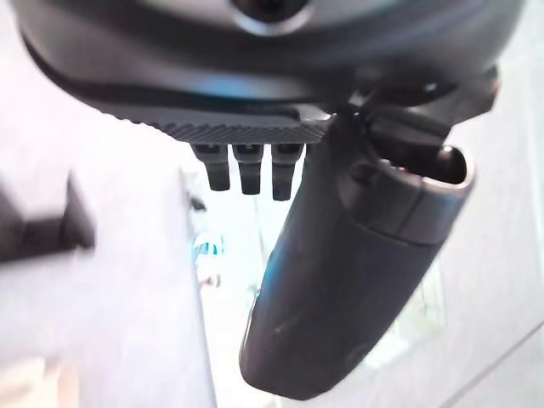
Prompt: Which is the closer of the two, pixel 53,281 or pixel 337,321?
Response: pixel 337,321

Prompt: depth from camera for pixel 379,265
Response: 64 millimeters

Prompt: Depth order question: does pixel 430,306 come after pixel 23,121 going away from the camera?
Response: yes

